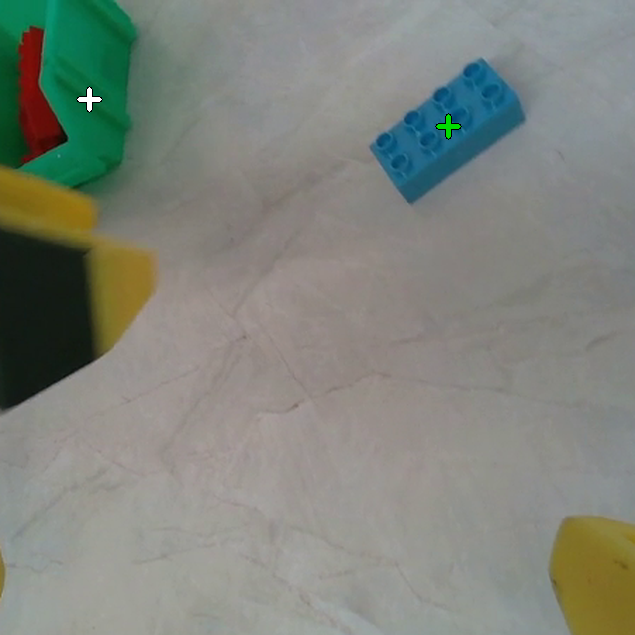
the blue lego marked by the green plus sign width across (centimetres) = 3.6
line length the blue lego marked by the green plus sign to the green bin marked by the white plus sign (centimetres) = 26.2
